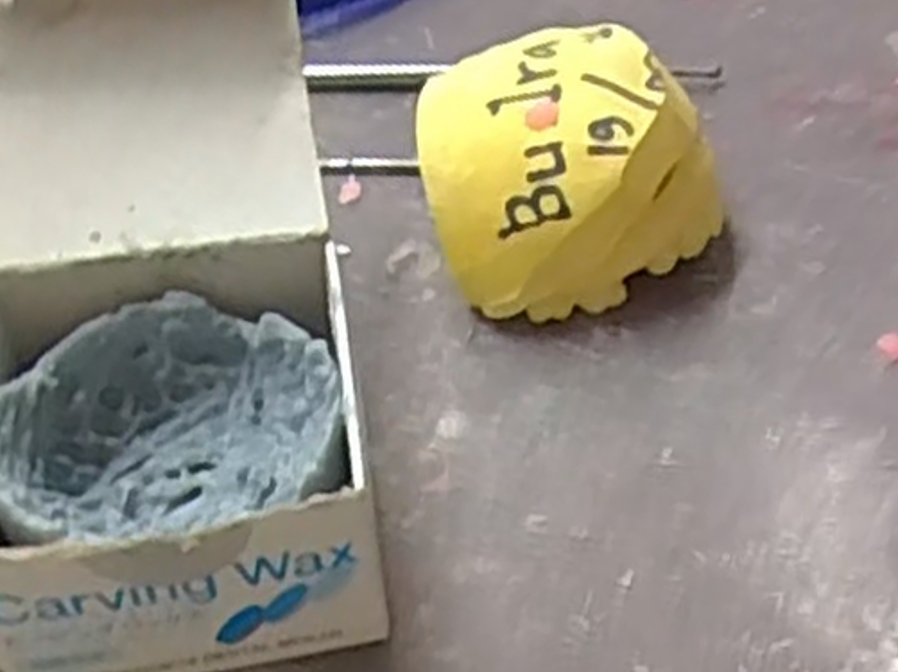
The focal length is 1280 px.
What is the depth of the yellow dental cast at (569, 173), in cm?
24.5
